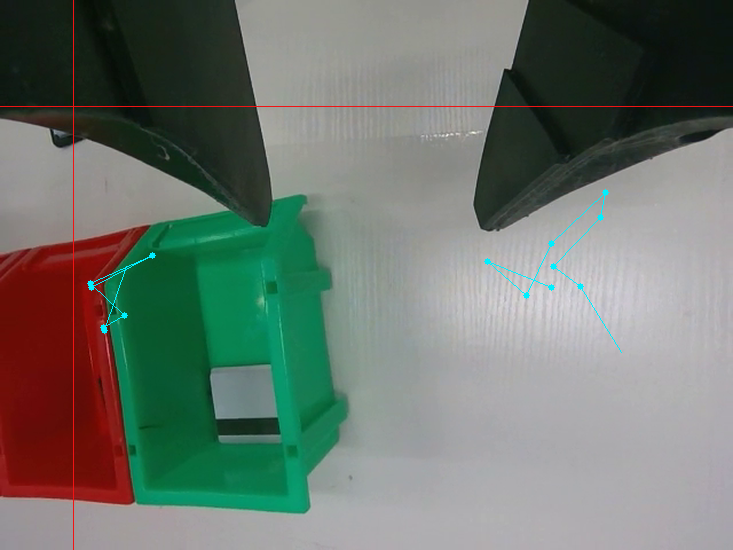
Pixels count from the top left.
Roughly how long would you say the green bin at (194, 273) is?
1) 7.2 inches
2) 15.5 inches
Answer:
1) 7.2 inches
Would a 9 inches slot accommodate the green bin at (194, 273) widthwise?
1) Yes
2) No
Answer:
1) Yes
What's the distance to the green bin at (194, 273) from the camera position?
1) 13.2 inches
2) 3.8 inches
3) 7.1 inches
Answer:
1) 13.2 inches
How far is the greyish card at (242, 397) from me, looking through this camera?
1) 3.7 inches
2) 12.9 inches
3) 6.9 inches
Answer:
2) 12.9 inches
